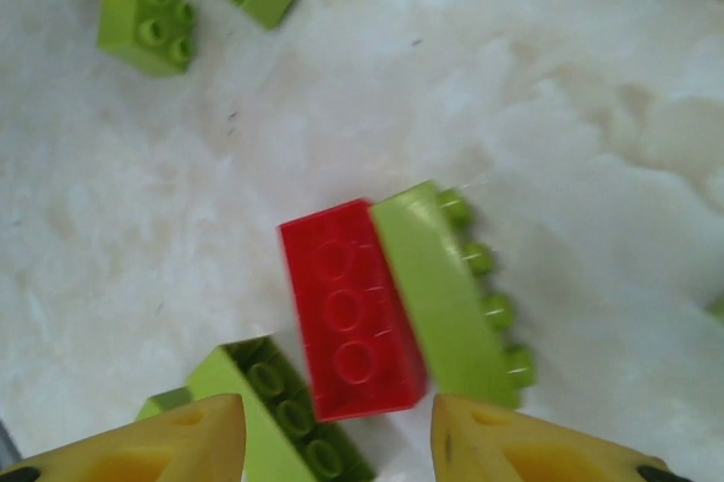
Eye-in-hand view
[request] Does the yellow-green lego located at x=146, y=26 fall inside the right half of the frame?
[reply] no
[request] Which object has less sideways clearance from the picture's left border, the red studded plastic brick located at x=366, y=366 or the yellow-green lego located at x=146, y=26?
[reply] the yellow-green lego
